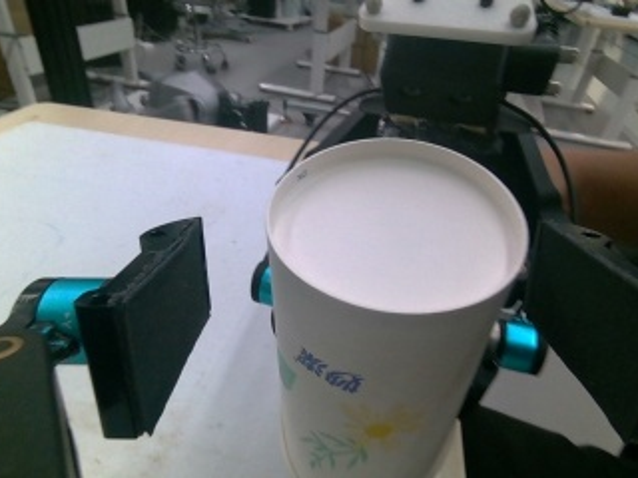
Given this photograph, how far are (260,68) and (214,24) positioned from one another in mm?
1046

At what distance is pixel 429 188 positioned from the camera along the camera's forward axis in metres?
0.09

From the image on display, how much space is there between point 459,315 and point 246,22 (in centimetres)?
473.3

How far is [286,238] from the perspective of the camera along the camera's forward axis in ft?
0.27

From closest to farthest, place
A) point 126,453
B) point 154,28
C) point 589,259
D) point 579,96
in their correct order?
point 589,259
point 126,453
point 579,96
point 154,28

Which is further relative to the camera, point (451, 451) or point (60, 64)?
point (60, 64)

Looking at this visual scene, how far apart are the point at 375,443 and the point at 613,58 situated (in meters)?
3.37

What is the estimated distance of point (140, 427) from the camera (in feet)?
0.25

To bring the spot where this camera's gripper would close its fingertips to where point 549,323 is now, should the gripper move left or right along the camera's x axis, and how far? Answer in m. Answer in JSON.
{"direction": "right", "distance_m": 0.034}

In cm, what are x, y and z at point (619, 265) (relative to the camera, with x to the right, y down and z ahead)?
(5.2, 0.5, 7.3)

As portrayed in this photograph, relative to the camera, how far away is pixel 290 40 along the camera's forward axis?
158.57 inches

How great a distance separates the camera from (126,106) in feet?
6.99

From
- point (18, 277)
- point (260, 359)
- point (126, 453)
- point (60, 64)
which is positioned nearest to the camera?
point (126, 453)

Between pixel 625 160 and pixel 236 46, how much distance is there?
3862 mm

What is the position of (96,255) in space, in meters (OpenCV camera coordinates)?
(-0.176, 0.013, 0.347)

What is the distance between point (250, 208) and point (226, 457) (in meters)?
0.25

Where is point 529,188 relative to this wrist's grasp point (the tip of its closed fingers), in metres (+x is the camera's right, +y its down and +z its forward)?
(0.066, -0.026, 0.046)

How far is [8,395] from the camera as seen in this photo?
55mm

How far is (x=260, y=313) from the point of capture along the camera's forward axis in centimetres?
31.0

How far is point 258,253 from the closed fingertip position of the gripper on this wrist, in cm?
26.1

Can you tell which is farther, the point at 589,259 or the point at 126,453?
the point at 126,453

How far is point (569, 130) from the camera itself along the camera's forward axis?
8.803ft

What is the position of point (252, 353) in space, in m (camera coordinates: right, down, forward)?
(-0.043, 0.074, 0.281)

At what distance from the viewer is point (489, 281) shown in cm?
7.3

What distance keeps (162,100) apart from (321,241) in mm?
2104

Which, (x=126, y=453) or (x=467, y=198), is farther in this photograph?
(x=126, y=453)

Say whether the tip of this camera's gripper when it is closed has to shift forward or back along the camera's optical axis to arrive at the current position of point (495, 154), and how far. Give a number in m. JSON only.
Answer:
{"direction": "forward", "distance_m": 0.053}
